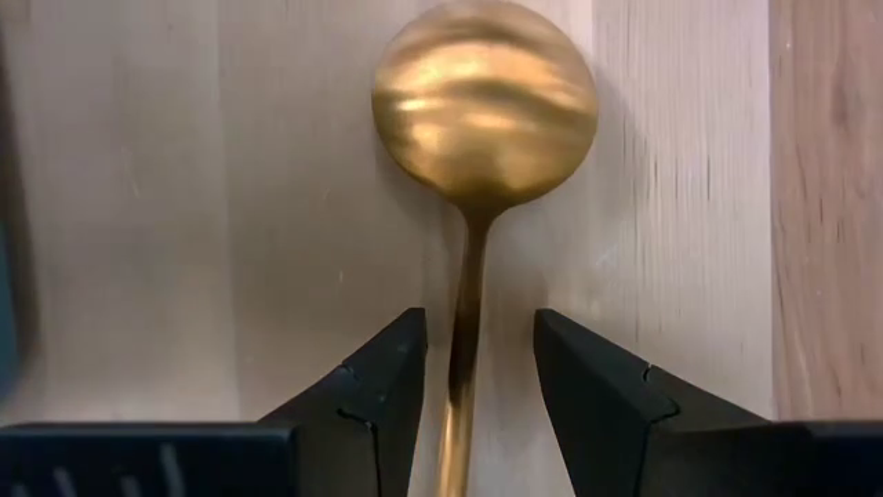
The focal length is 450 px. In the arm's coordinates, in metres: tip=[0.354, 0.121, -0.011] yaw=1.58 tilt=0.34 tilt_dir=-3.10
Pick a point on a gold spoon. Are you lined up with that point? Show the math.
Gold spoon: at (482, 102)
Where the gripper would land: (485, 330)
Offset right in the image ≈ -0.002 m
Offset up in the image ≈ 0.050 m
Image right, in the arm's axes = (cos(yaw), sin(yaw)) = (cos(1.58), sin(1.58)) = (-0.009, 1.000)
Image up, in the arm's axes = (-sin(yaw), cos(yaw)) = (-1.000, -0.009)
Move = offset right × image right + offset up × image up = -0.002 × (-0.009, 1.000) + 0.050 × (-1.000, -0.009) = (-0.050, -0.002) m
Goal = tip + move = (0.354, 0.121) + (-0.050, -0.002) = (0.304, 0.119) m
Length of the move = √((-0.050)² + (-0.002)²) = 0.050 m
Lined up (within 0.02 m)? 0.050 ≥ 0.02, so no
